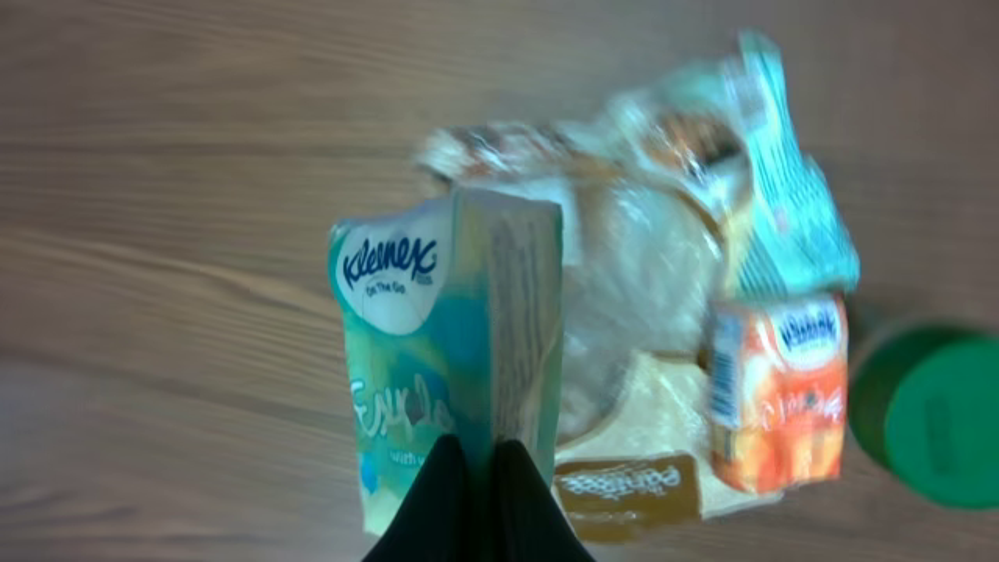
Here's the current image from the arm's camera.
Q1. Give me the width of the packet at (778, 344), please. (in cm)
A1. 5.2 cm.

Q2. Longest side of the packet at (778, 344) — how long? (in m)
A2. 0.075 m.

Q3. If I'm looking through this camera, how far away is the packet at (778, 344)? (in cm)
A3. 19.2 cm.

